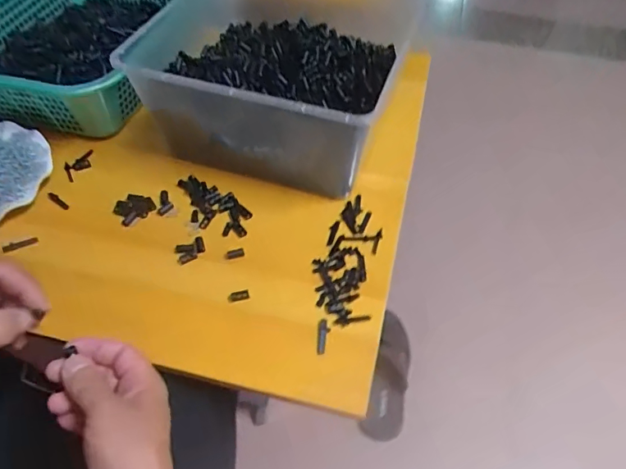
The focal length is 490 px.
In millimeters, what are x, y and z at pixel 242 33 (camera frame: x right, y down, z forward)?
(-103, -293, 708)

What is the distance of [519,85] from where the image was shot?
6.171 ft

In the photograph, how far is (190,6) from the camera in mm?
646

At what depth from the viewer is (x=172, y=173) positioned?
0.612 m

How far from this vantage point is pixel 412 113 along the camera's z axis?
2.350 feet

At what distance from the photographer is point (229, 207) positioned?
1.889 feet

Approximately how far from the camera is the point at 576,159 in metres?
1.835

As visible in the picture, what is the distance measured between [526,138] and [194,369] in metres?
1.801

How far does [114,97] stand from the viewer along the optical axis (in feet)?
2.125

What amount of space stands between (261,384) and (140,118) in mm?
377

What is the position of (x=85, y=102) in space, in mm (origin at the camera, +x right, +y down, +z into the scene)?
(-300, -174, 643)

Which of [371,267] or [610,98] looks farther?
[610,98]

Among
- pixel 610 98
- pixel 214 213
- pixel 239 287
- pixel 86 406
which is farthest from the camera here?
pixel 610 98

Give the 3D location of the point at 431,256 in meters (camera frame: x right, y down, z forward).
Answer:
(0.513, 0.094, 2.095)

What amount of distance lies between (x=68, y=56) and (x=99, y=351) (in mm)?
472

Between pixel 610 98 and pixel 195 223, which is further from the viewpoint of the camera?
pixel 610 98

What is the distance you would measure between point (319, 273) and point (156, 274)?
17.5cm

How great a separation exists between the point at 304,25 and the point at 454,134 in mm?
1463

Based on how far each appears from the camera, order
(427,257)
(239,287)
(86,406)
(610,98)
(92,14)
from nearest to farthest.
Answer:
(86,406) → (239,287) → (92,14) → (610,98) → (427,257)

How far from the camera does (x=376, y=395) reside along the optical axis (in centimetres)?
91.7

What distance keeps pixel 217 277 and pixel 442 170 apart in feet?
5.554

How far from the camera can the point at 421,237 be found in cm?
210.2

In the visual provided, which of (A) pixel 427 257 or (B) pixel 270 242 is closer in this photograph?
(B) pixel 270 242
